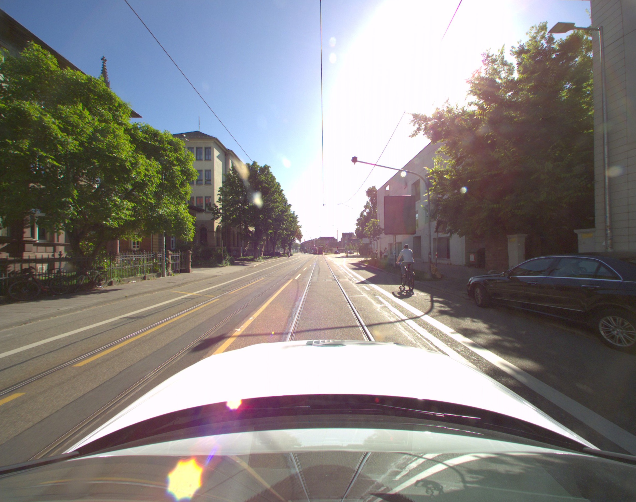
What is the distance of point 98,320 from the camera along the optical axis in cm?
587

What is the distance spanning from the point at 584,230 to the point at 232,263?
27.6m

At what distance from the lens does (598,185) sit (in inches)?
330

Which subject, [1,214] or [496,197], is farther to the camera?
[496,197]

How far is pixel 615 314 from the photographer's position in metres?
3.69

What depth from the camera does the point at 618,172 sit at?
25.6 feet

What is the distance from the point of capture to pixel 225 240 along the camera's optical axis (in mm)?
42278

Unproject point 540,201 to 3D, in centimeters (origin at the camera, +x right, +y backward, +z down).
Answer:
(884, -964, -194)

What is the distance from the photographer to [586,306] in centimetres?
396

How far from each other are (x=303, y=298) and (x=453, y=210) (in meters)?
10.4

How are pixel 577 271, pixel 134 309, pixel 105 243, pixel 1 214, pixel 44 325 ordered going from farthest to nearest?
pixel 105 243 > pixel 1 214 > pixel 134 309 > pixel 44 325 > pixel 577 271

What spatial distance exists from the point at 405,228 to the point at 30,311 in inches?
777

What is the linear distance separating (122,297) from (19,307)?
7.94 ft

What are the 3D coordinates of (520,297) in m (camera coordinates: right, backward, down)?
(4.40, -5.29, 1.04)

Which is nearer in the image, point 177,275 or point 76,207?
point 76,207

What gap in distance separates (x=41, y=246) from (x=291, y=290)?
52.0 feet

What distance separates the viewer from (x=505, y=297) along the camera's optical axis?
18.6ft

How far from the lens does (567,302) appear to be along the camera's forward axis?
433 centimetres

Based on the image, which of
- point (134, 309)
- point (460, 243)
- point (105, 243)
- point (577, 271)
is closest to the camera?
point (577, 271)

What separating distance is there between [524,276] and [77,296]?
46.3ft

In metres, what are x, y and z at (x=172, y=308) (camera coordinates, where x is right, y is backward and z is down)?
(-4.15, -6.60, 1.63)

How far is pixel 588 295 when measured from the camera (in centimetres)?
399

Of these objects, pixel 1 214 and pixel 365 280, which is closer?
pixel 1 214
